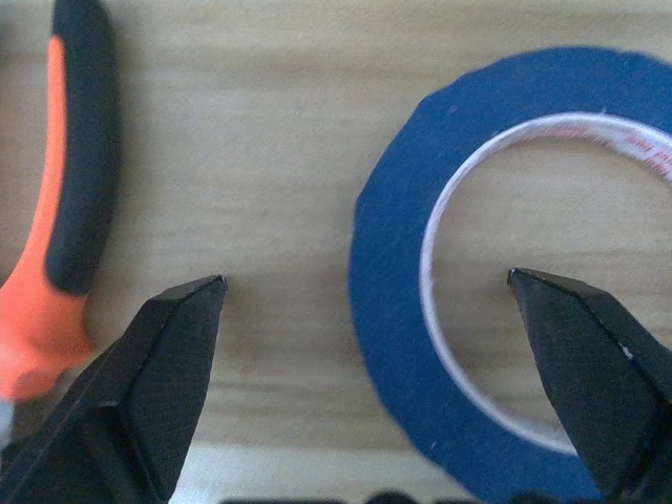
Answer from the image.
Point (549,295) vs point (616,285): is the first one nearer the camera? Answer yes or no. Yes
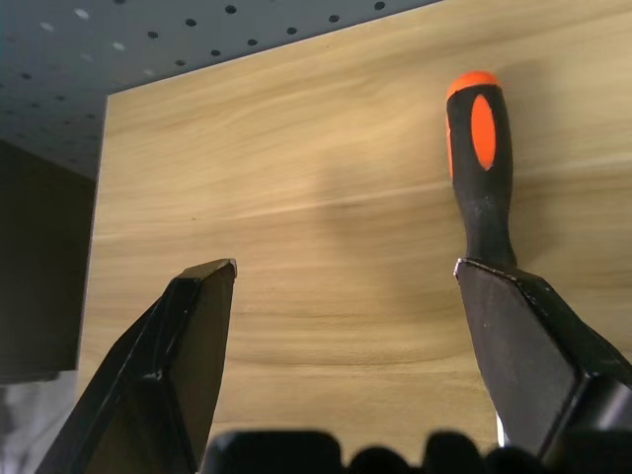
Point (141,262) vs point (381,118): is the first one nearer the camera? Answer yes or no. No
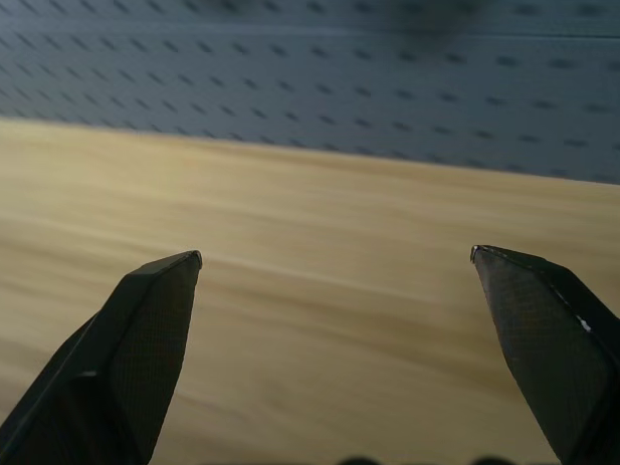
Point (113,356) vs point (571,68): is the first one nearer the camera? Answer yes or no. Yes
